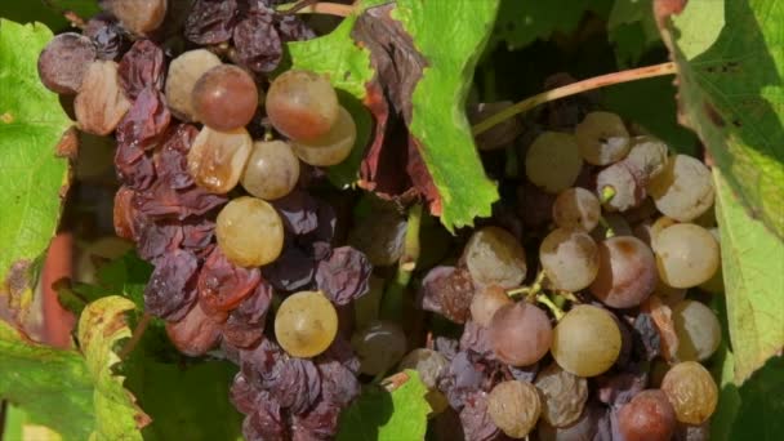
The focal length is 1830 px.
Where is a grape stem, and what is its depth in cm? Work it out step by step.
Location: (574, 90)
Opposite edges: (473, 127), (672, 62)
Span in pixels = sqrt((672 - 473)^2 + (127 - 62)^2) = 209 px
True span: about 4.6 cm
Distance = focal length * true span / span in pixels = 1830 * 4.6 / 209 = 40.3 cm
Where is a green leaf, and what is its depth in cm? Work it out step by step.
Location: (749, 281)
Opposite edges: (721, 173), (760, 366)
Span in pixels = sqrt((760 - 721)^2 + (366 - 173)^2) = 197 px
True span: about 4.3 cm
Distance = focal length * true span / span in pixels = 1830 * 4.3 / 197 = 39.9 cm
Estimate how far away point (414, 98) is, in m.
0.39
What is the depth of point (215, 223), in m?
0.39
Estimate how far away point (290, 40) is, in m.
0.39
